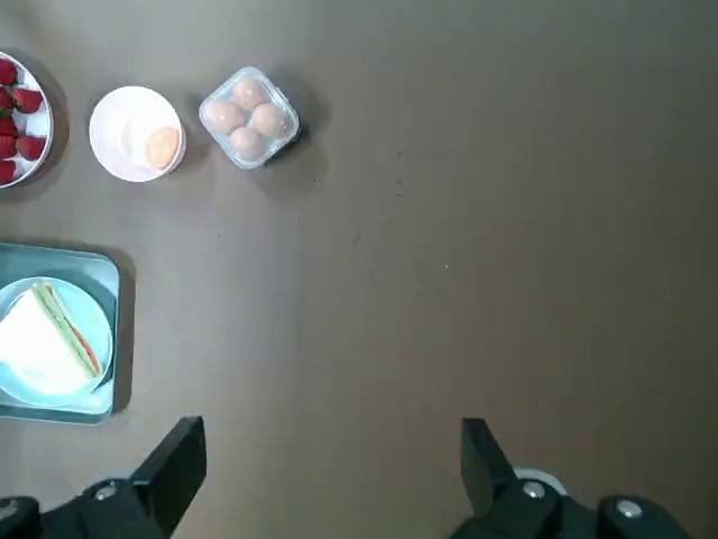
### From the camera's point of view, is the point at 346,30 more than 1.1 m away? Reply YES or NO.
NO

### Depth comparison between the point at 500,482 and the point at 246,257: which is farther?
The point at 246,257

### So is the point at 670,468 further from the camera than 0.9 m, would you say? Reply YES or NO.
NO

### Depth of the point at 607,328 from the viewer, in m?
0.625 m

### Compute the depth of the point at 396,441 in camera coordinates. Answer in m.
0.644 m

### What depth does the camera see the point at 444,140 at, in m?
0.599 m

